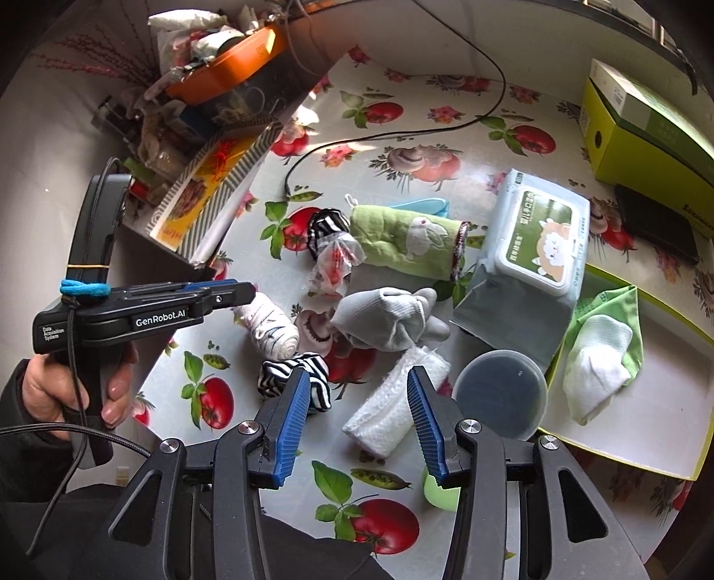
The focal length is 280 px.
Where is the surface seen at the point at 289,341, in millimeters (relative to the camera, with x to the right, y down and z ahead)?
(-66, 37, 265)

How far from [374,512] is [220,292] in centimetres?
24.0

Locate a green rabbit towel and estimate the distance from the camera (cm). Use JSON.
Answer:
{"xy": [409, 242], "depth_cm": 24.2}

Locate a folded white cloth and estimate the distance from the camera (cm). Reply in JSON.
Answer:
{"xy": [392, 407], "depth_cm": 21.5}

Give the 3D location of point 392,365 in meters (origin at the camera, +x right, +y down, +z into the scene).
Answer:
(0.033, 0.058, 0.250)

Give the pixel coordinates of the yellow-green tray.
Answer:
[646,436]

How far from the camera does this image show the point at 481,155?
0.965ft

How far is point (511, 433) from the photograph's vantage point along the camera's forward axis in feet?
0.492

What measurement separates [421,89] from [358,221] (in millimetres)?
359

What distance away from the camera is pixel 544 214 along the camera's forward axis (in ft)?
0.590

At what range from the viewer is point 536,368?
6.09 inches

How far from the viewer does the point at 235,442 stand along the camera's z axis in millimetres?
69

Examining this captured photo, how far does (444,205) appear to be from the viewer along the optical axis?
251mm

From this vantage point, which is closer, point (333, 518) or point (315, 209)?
point (333, 518)

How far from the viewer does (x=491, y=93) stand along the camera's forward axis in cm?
33.0

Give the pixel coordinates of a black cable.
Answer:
[401,133]

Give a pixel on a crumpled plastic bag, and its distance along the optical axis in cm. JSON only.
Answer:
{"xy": [333, 262], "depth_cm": 25.9}

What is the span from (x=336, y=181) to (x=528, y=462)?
371 mm

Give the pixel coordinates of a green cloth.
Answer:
(620, 302)

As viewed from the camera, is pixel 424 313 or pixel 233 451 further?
pixel 424 313

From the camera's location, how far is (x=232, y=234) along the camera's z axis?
38.6 cm

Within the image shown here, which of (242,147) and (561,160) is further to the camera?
(242,147)

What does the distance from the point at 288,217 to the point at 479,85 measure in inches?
16.40
